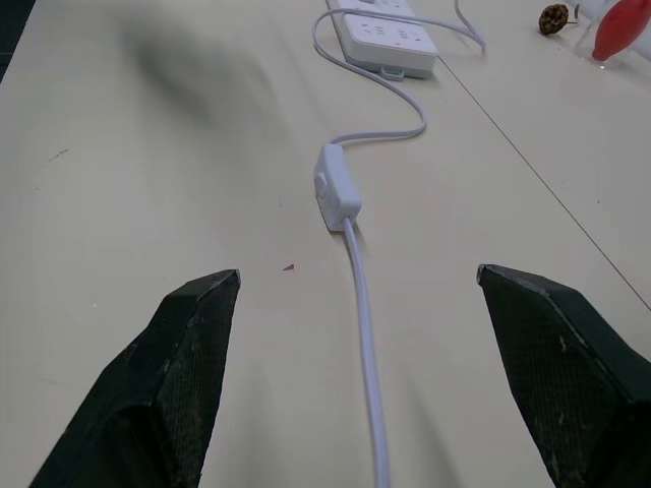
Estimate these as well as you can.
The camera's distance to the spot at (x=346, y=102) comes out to 13.4 inches.
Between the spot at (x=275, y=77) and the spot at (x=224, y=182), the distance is 5.6 inches.
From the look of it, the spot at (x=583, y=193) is 13.2 inches from the camera.
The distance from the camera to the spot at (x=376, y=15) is 16.5 inches.
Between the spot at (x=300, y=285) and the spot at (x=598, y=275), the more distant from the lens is the spot at (x=598, y=275).
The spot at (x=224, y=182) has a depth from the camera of 9.7 inches.
